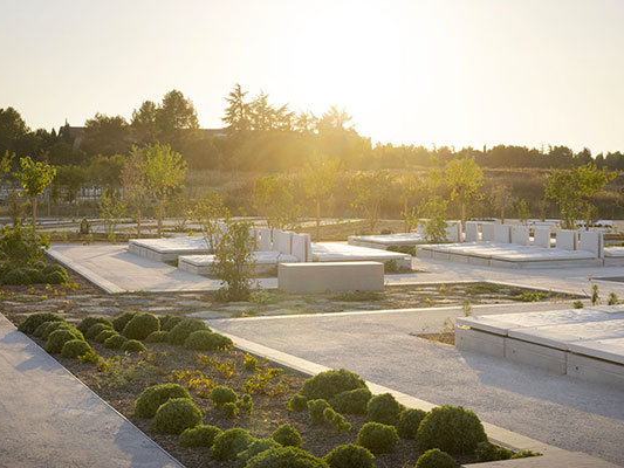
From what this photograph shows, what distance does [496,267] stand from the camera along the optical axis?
51.4 feet

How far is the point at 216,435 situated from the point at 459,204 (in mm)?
21394

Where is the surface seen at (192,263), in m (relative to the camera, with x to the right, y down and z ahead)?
(-2.16, 0.54, 13.89)

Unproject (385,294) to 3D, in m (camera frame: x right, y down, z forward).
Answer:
(1.09, 0.89, 11.29)

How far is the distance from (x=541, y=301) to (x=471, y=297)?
997mm

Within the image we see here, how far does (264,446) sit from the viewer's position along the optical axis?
3.91 m

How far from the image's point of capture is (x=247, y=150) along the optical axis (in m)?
62.7

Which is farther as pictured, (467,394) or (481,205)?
(481,205)

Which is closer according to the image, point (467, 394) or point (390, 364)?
point (467, 394)

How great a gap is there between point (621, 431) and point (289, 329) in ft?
13.6

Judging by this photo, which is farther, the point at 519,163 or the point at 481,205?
the point at 519,163

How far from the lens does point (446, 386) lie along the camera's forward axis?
5.66m

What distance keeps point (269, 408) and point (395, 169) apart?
60083 millimetres

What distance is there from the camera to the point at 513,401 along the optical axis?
5.24 meters

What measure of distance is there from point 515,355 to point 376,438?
279 centimetres

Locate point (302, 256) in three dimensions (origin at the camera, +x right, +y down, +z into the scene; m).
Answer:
(-0.18, 0.43, 14.41)

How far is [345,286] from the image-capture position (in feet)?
37.9

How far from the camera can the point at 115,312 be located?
30.5 feet

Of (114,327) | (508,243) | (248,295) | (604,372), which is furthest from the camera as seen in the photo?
(508,243)

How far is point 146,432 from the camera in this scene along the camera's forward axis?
180 inches

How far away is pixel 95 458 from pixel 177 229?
2303 centimetres

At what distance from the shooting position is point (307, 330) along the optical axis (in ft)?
26.4

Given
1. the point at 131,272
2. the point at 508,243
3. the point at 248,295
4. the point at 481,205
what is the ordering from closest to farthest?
the point at 248,295 < the point at 131,272 < the point at 508,243 < the point at 481,205
